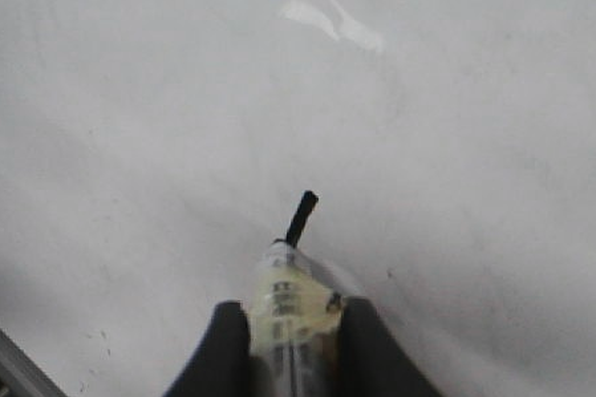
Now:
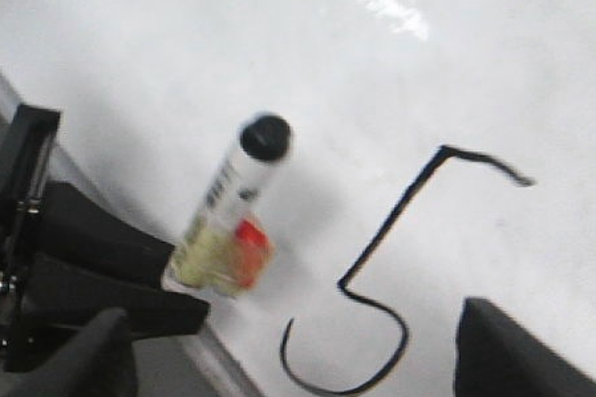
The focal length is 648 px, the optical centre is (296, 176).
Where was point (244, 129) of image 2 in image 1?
moved
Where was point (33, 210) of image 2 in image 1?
moved
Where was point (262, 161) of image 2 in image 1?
moved
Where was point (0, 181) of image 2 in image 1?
moved
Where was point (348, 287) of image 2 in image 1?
hidden
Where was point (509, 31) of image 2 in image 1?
[350, 39]
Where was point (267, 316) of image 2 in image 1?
out of view
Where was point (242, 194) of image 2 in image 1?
moved
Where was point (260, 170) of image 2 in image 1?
moved
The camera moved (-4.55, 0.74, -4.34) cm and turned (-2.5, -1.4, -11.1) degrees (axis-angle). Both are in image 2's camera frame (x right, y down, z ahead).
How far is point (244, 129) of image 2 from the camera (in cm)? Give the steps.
Same point in image 1: it moved, so can't triangulate
Estimated depth ~ 19.3 cm
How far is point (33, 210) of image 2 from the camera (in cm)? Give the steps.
Same point in image 1: it moved, so can't triangulate
Estimated depth ~ 23.9 cm
